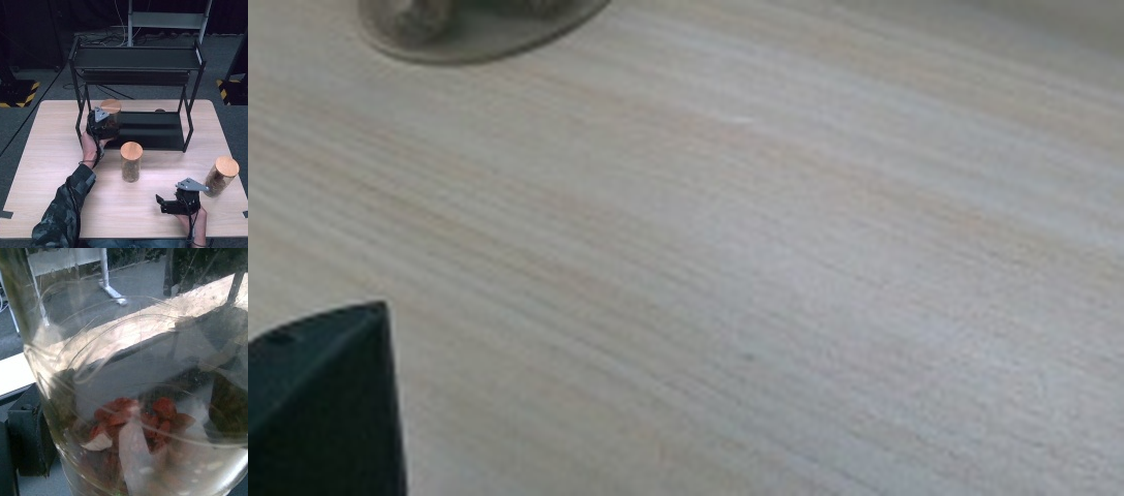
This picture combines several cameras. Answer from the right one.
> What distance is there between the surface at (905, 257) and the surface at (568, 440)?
Roughly 58 millimetres
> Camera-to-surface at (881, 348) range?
Roughly 127 millimetres
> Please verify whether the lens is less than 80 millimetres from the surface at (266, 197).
No
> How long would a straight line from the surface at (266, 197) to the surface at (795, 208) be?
Roughly 97 millimetres
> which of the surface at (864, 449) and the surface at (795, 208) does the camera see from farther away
The surface at (795, 208)
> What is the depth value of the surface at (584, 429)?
Roughly 127 millimetres
